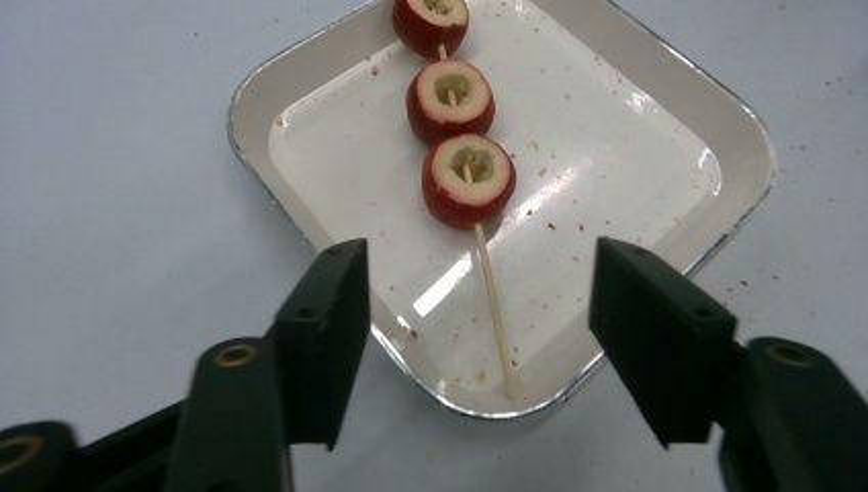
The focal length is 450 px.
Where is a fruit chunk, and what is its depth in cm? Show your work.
Location: (465, 199)
Edges: (427, 200), (509, 158)
Apparent span = sqrt((509 - 427)^2 + (200 - 158)^2) = 92 px
Real span ≈ 3.0 cm
Depth = focal length * real span / apparent span = 450 * 3.0 / 92 = 14.7 cm
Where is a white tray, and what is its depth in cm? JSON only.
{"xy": [637, 144], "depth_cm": 16.9}
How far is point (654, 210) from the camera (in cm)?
15.9
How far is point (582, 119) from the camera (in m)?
0.173
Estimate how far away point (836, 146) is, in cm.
17.5
